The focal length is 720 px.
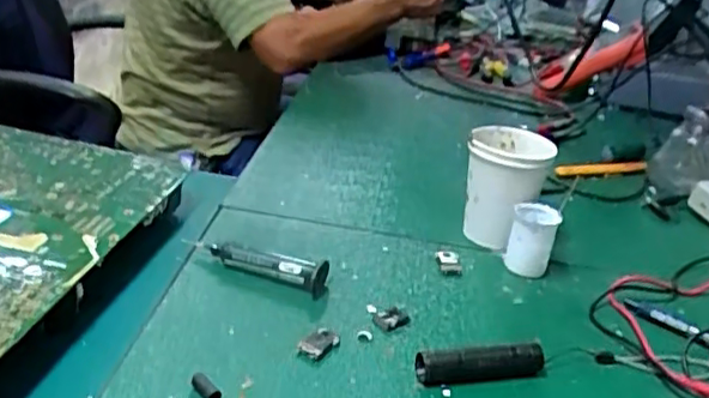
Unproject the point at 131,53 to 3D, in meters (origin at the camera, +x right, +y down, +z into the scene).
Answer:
(-0.381, -0.248, 1.222)

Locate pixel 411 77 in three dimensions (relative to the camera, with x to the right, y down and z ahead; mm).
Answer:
(83, -178, 1049)

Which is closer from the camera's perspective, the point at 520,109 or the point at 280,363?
the point at 280,363

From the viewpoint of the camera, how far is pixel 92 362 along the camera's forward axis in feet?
1.420

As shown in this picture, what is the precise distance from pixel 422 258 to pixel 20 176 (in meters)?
0.323

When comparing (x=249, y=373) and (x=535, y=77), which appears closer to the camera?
(x=249, y=373)

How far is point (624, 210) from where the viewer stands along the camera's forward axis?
736mm

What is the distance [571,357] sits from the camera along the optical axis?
1.598 ft

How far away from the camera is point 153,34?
1145mm

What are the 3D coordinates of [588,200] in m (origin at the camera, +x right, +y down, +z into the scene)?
(0.244, 0.002, 0.748)

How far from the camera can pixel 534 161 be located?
581mm

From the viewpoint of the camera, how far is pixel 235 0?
3.293 ft

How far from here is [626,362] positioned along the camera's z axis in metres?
0.495

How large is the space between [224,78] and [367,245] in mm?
625

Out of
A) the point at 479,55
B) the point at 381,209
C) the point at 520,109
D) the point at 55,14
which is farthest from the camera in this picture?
the point at 55,14

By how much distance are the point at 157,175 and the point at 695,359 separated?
0.439 metres

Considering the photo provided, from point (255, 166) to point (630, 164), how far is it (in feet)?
1.418

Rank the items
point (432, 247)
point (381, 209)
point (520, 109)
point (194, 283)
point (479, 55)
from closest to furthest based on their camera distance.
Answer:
point (194, 283) < point (432, 247) < point (381, 209) < point (520, 109) < point (479, 55)

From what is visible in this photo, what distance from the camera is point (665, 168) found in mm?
811

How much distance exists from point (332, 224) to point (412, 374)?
0.203 m

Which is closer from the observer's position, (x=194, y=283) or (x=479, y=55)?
(x=194, y=283)

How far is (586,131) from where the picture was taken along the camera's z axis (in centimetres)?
94.9

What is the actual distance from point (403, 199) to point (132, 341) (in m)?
0.342
